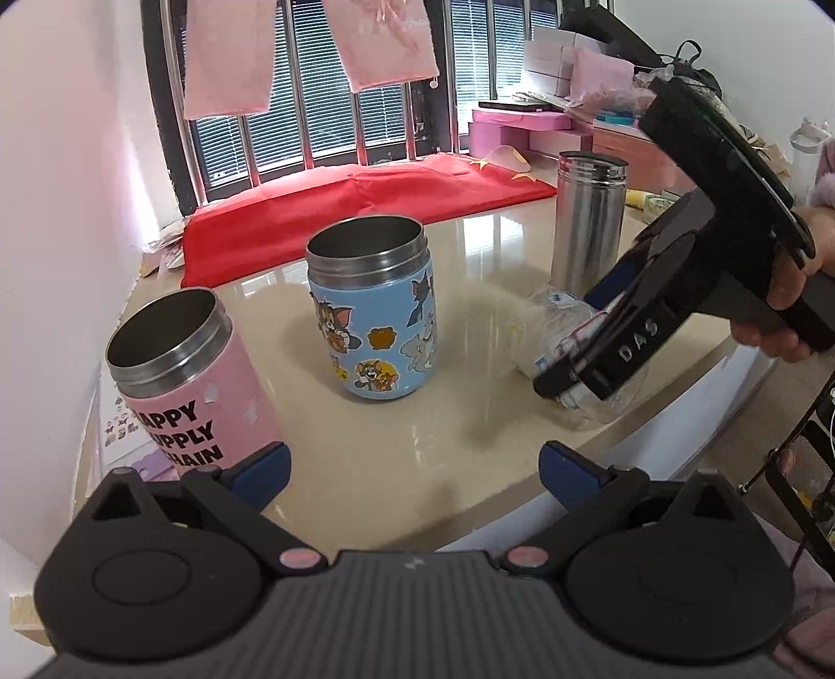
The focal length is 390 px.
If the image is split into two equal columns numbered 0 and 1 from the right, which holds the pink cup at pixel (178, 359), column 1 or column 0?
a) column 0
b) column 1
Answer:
b
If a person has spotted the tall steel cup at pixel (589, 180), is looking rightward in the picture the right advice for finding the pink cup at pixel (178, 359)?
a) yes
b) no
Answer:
b
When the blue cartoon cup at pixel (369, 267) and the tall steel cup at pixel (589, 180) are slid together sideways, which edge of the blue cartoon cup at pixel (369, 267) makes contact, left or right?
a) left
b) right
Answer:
b
